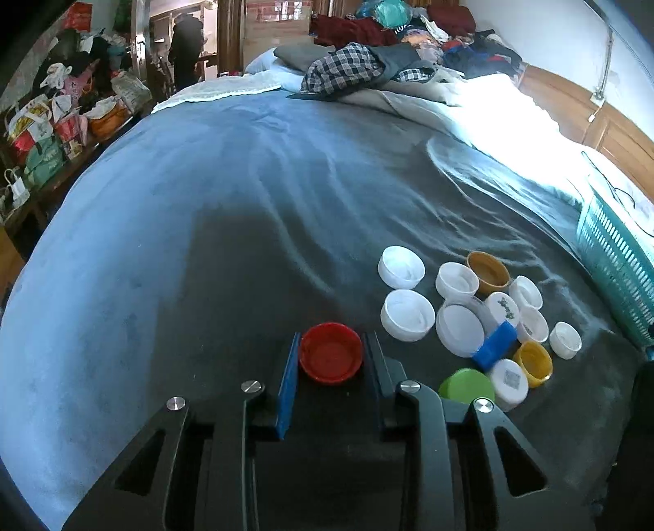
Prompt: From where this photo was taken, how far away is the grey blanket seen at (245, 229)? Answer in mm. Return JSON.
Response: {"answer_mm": 175}

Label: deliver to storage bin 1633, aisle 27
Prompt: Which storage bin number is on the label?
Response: Bin 1633

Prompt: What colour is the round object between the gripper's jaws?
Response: The round object between the jaws is red.

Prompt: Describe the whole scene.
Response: A robot gripper reaches over a bed covered with a blue-grey sheet, with a red round cap between its jaws. To the right is a cluster of mostly white caps, with a few yellow, brown, green and blue pieces, next to a teal plastic basket. Clothes are piled at the far end of the bed, and more bags and cloth items are heaped on the left.

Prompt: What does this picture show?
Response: It shows a gripper over a bed with a red cap between its jaws and a group of mostly white caps lying to the right.

